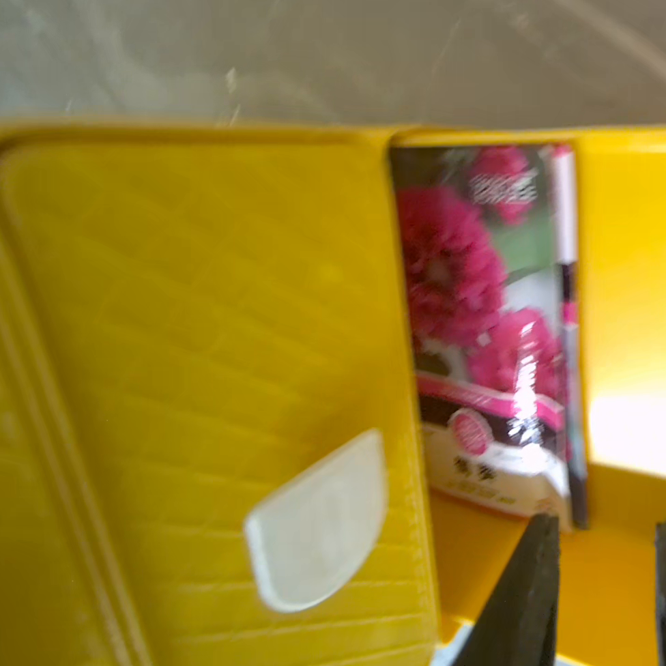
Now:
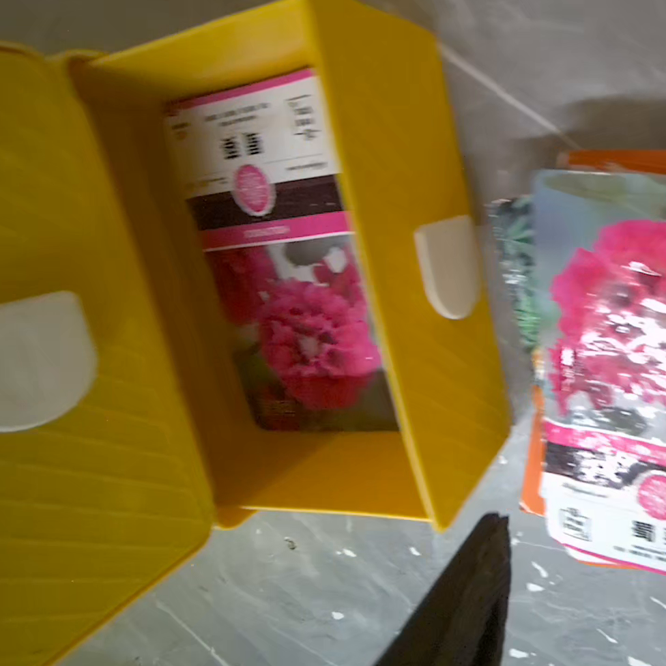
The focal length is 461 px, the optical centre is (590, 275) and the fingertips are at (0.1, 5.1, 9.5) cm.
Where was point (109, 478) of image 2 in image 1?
[370, 619]
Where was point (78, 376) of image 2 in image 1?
[370, 523]
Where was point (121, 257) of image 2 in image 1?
[404, 366]
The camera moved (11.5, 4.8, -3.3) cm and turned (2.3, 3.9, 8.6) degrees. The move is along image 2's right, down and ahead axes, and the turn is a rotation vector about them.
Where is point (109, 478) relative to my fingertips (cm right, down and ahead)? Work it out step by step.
In image 1: (370, 619)
Lens distortion: small
With the camera's turn undone = (370, 619) rotated by (-2.3, -3.9, -8.6) degrees = (382, 695)
Parallax in x = 382 − 109 = 273 px
Pixels from centre = 382 − 590 = -208 px
Depth = (focal length × move right − pixels from centre × move ahead) / parallax = (461 × 11.5 − (-208) × (-3.3)) / 273 = (5301.5 − 686.4) / 273 = 4615.1 / 273 = 16.9 cm
Right of the camera ≈ -17.8 cm
Down from the camera ≈ 6.9 cm
From the fingertips = (right, down, depth) − fingertips = (-17.8, 6.9, 16.9) − (0.1, 5.1, 9.5) = (-17.9, 1.8, 7.4) cm
Between the fingers? no
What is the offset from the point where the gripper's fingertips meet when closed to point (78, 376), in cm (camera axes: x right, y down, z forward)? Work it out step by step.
In image 1: (370, 523)
Lens distortion: small
With the camera's turn undone = (370, 523) rotated by (-2.3, -3.9, -8.6) degrees = (368, 591)
Parallax in x = 368 − 78 = 290 px
Pixels from centre = 368 − 590 = -222 px
Depth = (focal length × move right − pixels from centre × move ahead) / parallax = (461 × 11.5 − (-222) × (-3.3)) / 290 = (5301.5 − 732.6) / 290 = 4568.9 / 290 = 15.8 cm
Right of the camera ≈ -17.7 cm
Down from the camera ≈ 3.2 cm
From the fingertips = (right, down, depth) − fingertips = (-17.7, 3.2, 15.8) − (0.1, 5.1, 9.5) = (-17.8, -1.9, 6.3) cm
Between the fingers? no
